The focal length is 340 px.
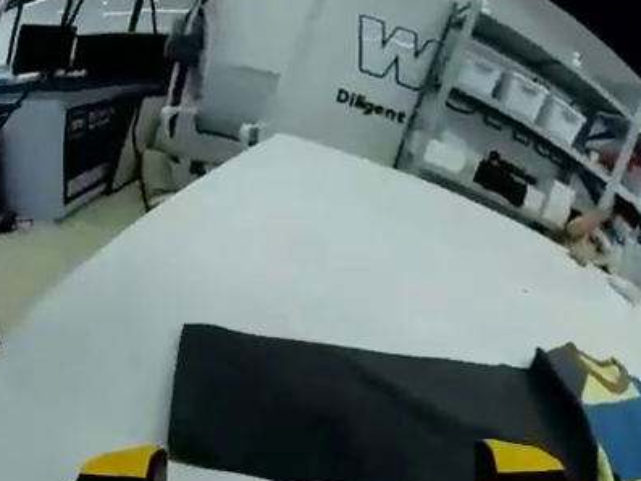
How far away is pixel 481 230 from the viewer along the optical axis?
66.4 cm

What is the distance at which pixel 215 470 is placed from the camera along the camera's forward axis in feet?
0.38

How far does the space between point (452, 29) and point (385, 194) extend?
2229 mm

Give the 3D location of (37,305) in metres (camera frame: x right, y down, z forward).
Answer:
(-0.177, 0.031, 0.158)

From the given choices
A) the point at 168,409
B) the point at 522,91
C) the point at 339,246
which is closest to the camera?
the point at 168,409

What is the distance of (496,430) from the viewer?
17.3 cm

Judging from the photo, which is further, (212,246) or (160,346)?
(212,246)

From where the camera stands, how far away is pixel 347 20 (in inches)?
84.74

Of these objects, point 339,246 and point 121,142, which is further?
point 121,142

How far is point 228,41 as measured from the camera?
195.0 centimetres

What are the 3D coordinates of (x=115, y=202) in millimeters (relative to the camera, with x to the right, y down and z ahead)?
(-1378, -308, 2023)

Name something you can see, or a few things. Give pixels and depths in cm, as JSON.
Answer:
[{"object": "dark grey sleeve", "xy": [343, 418], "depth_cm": 15.7}, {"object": "white tabletop", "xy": [286, 249], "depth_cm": 31.6}]

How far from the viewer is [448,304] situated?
0.31 m

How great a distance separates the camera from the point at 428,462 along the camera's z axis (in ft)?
0.47

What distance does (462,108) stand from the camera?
235.5 centimetres

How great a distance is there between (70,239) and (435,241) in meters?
1.86

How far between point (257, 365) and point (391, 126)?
2533 millimetres

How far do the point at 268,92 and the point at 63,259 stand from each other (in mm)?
1479
